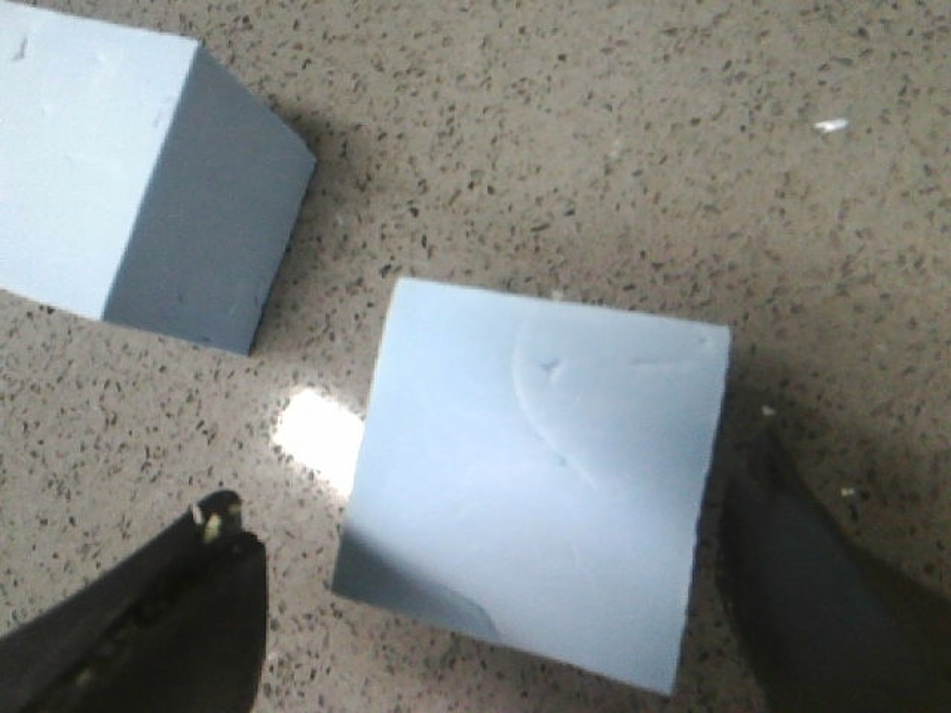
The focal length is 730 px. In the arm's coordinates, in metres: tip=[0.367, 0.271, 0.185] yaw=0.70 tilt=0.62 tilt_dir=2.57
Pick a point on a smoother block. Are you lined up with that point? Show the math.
Smoother block: at (537, 452)
Where the gripper would land if lowered straight down: (496, 538)
Gap right in the picture ≈ 0.008 m
Gap up in the picture ≈ 0.014 m
Picture right, in the arm's axes = (cos(yaw), sin(yaw)) = (cos(0.70), sin(0.70)) = (0.765, 0.644)
Picture up, in the arm's axes = (-sin(yaw), cos(yaw)) = (-0.644, 0.765)
Move = gap right * picture right + gap up * picture up = 0.008 * (0.765, 0.644) + 0.014 * (-0.644, 0.765) = (-0.003, 0.016) m
Goal = tip + move = (0.367, 0.271) + (-0.003, 0.016) = (0.364, 0.287) m
Length of the move = sqrt((-0.003)^2 + 0.016^2) = 0.016 m
Lined up (within 0.02 m)? 0.016 < 0.02, so yes
